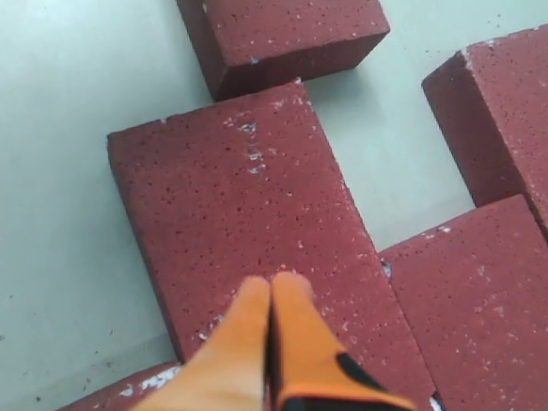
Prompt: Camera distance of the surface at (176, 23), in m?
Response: 0.316 m

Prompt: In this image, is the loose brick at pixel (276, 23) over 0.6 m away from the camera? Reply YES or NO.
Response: NO

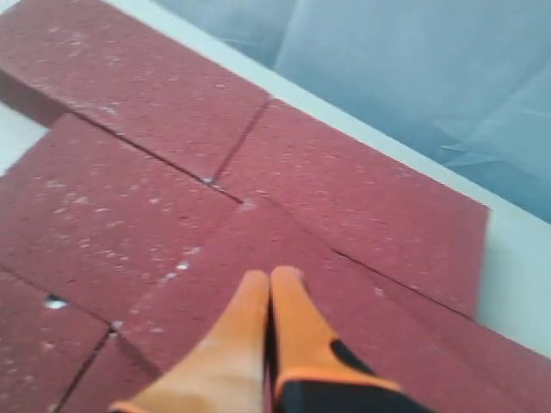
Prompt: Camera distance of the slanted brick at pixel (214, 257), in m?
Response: 0.252 m

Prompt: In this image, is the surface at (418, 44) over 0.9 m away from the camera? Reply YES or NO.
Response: NO

